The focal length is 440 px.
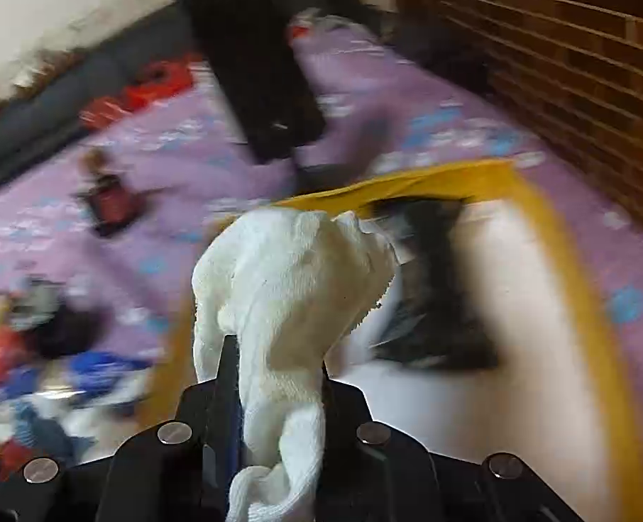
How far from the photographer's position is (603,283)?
22.8 cm

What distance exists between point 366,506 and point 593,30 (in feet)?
3.139

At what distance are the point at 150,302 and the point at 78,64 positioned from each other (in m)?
1.457

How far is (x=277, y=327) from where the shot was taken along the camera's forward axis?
9.1 centimetres

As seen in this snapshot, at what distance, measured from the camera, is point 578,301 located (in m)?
0.197

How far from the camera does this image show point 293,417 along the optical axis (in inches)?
3.16

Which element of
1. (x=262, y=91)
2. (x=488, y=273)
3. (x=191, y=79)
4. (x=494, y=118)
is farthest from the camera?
(x=191, y=79)

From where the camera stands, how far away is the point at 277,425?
0.080 metres

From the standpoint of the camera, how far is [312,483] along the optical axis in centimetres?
7.0

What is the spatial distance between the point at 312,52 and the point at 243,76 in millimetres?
365

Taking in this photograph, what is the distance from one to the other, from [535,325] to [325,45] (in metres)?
0.588

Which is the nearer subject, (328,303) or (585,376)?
(328,303)

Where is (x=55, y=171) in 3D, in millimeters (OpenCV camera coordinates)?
(-484, -160, 681)

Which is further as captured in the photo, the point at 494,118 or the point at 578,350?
the point at 494,118

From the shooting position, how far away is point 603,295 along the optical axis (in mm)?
224

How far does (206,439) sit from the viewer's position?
78 millimetres

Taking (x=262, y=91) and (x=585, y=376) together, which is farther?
(x=262, y=91)

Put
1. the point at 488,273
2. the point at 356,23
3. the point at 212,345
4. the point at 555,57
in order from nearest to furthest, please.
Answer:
the point at 212,345, the point at 488,273, the point at 555,57, the point at 356,23

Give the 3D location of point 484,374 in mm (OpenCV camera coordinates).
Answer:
(88, 60, 217)

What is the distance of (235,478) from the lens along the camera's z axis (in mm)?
70

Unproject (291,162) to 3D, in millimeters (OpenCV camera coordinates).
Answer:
(-27, -90, 394)

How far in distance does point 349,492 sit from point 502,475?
0.029 metres

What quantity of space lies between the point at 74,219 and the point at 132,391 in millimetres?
350
